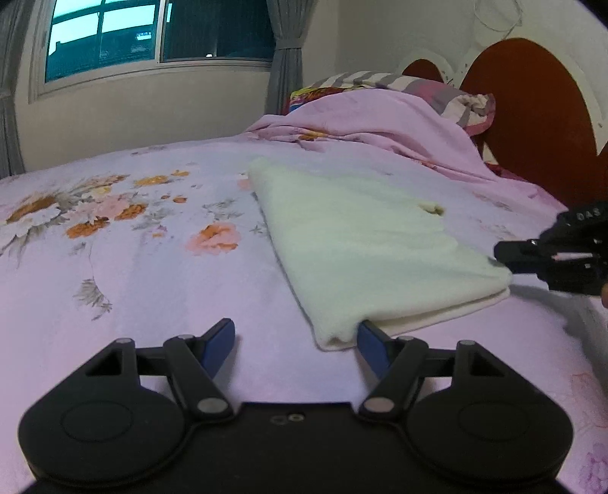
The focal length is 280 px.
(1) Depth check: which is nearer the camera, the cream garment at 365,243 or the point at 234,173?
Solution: The cream garment at 365,243
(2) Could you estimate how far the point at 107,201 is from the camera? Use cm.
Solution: 33 cm
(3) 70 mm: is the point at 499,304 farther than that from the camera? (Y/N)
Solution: Y
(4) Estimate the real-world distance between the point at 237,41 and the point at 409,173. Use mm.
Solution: 1549 mm
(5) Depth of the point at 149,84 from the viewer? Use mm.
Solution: 1213 mm
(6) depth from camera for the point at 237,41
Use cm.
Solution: 135 cm
